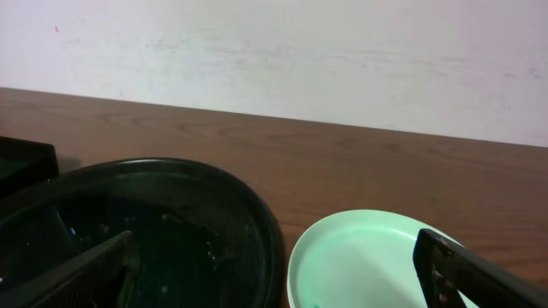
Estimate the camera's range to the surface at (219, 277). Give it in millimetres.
269 mm
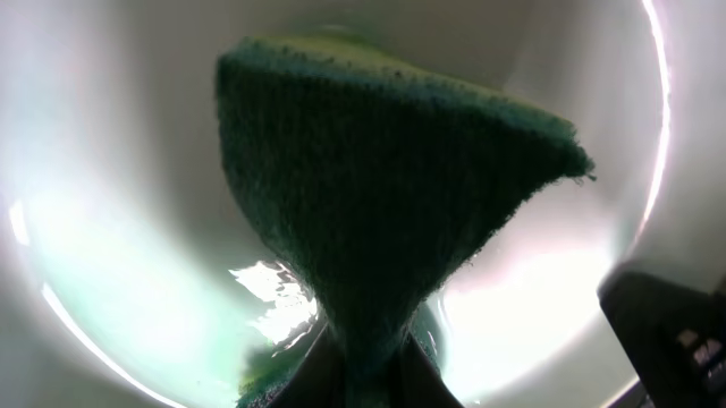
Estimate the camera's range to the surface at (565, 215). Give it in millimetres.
109 mm
